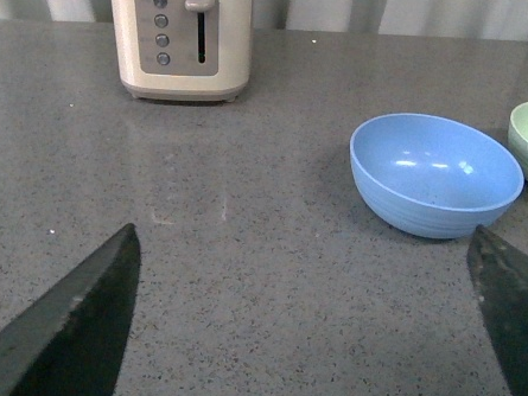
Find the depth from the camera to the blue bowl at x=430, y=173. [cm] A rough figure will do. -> 43
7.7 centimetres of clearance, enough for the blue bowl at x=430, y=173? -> no
